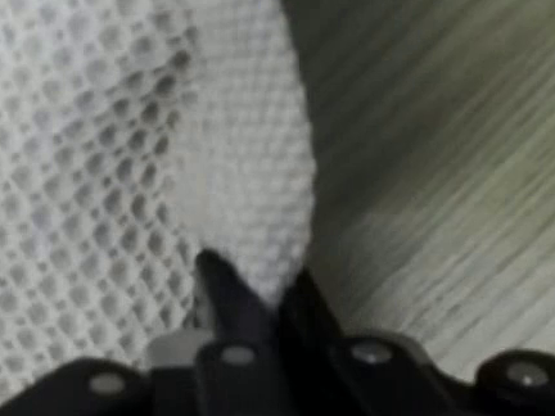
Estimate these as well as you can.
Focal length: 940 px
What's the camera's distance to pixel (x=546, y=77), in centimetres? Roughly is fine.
18 cm
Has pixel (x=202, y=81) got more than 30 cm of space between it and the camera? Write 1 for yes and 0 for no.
0
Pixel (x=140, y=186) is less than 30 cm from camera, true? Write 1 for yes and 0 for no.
1
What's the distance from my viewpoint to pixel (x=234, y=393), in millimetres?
115 mm
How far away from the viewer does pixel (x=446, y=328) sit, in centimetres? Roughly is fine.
19 cm
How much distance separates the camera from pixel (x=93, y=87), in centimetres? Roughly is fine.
16 cm
